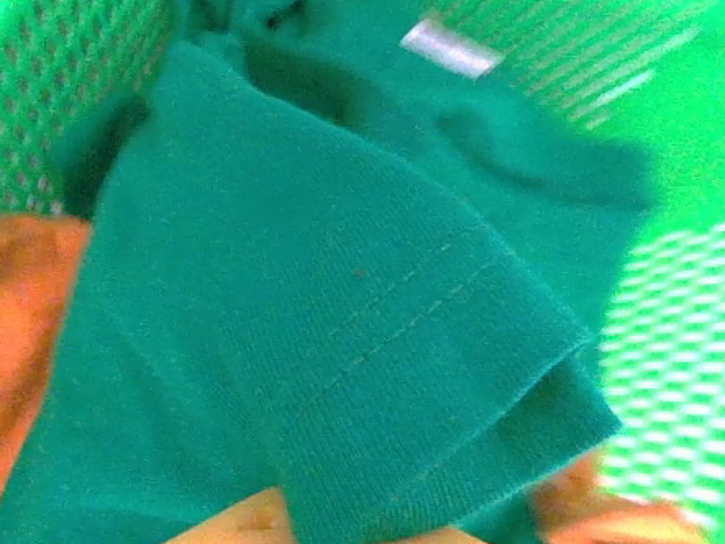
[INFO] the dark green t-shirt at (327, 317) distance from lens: 10 cm.
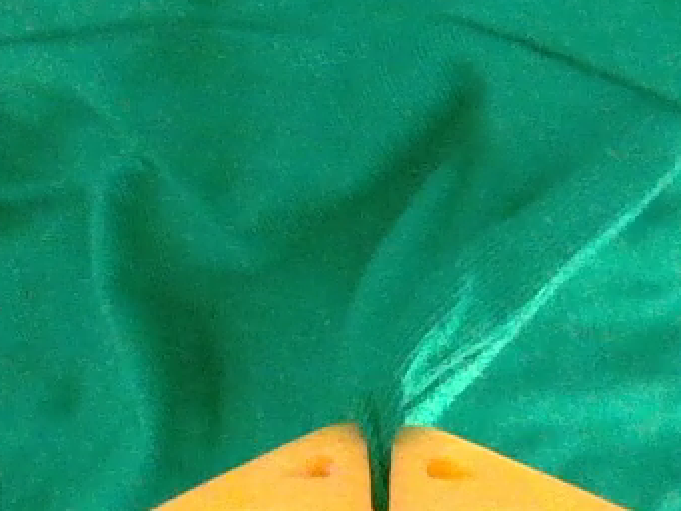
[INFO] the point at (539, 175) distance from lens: 15 cm.
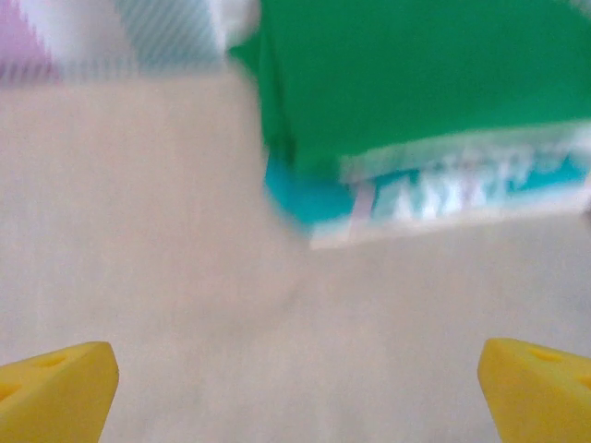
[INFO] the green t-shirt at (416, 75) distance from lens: 26 cm.
